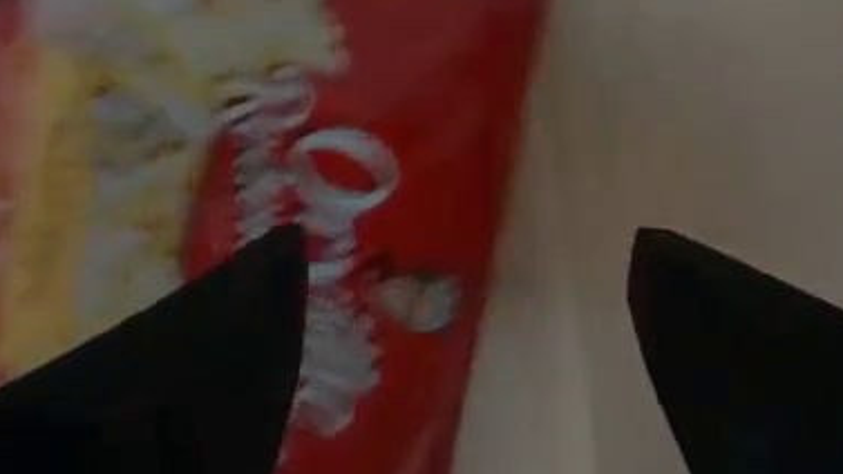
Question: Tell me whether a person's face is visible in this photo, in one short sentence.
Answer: No, there is no face in view.

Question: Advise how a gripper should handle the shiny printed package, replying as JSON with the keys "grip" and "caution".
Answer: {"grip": "Pinch it gently by an edge and lift slowly", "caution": "Avoid squeezing hard, as the packaging or its contents could be damaged"}

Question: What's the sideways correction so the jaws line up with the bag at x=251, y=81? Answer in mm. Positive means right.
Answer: -38

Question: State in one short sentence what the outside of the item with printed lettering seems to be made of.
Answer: It seems to be made of glossy plastic film.

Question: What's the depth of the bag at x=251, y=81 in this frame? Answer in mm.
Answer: 124

